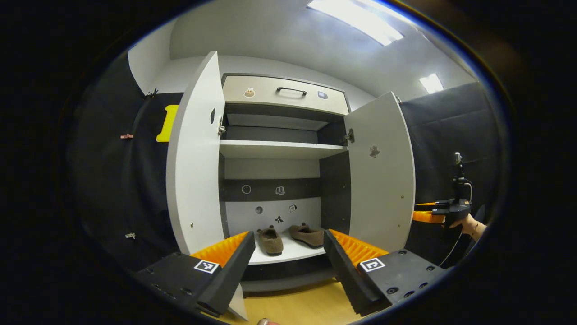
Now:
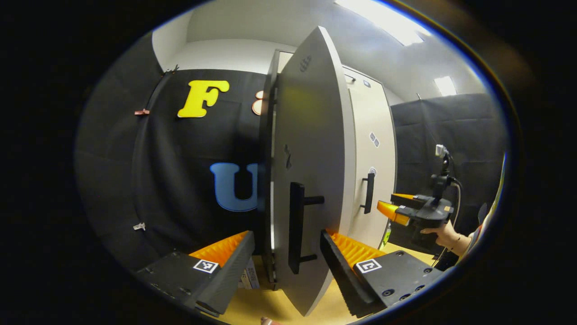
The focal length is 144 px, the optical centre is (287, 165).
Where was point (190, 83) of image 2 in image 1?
[166, 108]
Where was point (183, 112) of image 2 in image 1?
[160, 136]
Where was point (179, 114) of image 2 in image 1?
[157, 139]
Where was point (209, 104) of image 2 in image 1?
hidden
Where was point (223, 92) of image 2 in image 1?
hidden
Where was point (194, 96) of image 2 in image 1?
[169, 121]
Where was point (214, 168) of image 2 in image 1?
hidden
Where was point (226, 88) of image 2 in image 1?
hidden
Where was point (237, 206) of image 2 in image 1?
hidden
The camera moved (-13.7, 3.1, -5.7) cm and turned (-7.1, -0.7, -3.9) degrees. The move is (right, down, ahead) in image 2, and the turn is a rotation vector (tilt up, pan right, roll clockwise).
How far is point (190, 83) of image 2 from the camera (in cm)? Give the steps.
Match in image 1: (166, 108)
Lens distortion: too large to triangulate
Depth by eye ≈ 62.6 cm
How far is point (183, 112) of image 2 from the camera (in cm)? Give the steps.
Match in image 1: (160, 136)
Lens distortion: too large to triangulate
Depth by eye ≈ 63.3 cm
